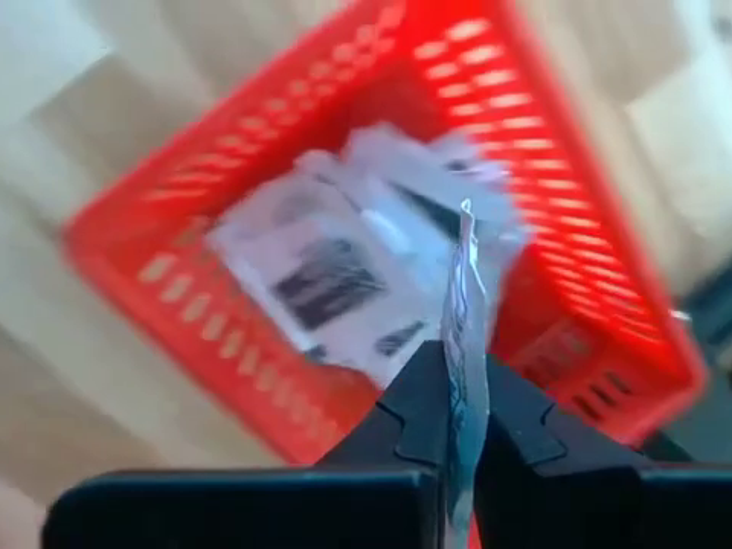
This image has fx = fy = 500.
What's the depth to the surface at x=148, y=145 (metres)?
0.161 metres

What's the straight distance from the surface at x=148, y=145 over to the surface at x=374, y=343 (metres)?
0.097 metres

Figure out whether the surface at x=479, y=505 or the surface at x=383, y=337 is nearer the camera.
The surface at x=479, y=505

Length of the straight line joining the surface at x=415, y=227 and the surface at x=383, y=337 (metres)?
0.040 metres

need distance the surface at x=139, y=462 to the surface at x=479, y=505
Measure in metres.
0.160 metres

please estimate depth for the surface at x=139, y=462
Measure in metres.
0.196 metres

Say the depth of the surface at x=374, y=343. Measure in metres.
0.173 metres

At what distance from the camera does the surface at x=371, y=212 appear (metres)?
0.163 metres

